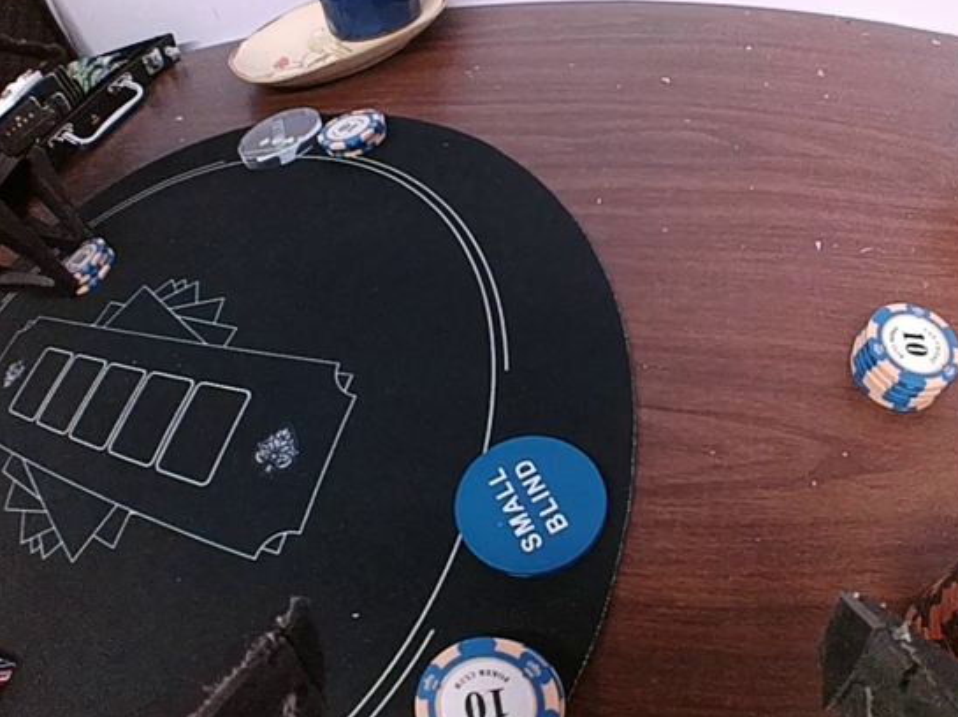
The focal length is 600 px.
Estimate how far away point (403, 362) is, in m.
0.23
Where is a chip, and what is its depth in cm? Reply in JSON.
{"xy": [487, 695], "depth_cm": 13.9}
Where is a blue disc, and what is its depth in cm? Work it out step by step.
Pixel: (531, 498)
Edges: (456, 506), (607, 506)
Size in pixels = 607 - 456 = 151 px
True size: about 4.9 cm
Distance from the camera = focal length * true size / size in pixels = 600 * 4.9 / 151 = 19.5 cm
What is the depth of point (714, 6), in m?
0.46
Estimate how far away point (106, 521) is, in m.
0.19
